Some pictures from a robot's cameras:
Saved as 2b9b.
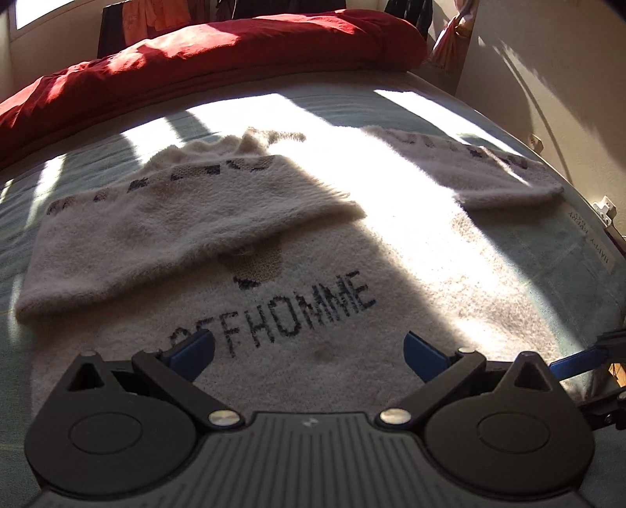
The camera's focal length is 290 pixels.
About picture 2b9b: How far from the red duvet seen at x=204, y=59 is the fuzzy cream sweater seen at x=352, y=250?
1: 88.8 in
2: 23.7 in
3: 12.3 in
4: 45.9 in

2

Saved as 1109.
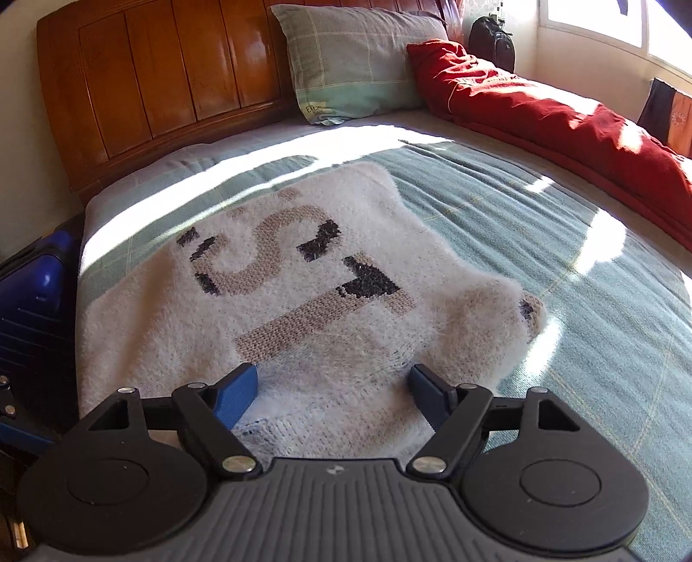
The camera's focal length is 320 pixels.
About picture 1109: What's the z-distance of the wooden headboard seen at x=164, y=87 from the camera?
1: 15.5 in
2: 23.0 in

2

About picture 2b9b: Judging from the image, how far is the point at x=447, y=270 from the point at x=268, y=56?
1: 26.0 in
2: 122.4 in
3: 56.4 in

1

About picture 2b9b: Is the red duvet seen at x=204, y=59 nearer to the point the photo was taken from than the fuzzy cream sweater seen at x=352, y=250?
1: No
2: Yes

1

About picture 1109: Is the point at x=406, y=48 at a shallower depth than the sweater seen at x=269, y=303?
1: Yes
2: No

2

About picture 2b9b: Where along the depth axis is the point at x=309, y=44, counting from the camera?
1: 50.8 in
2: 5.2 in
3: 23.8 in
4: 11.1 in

3

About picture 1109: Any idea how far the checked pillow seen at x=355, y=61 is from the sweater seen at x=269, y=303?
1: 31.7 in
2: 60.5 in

1

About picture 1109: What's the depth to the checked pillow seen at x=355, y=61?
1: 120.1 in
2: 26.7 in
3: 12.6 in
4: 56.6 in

2

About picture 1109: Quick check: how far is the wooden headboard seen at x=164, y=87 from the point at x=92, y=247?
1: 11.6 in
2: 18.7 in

2

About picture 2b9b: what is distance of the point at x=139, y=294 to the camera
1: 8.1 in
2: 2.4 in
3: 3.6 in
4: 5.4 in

1

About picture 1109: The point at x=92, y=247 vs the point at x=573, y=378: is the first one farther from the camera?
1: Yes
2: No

1

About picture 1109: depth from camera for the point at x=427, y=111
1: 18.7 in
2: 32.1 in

2

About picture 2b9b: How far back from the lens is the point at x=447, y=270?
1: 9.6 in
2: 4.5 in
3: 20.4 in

1

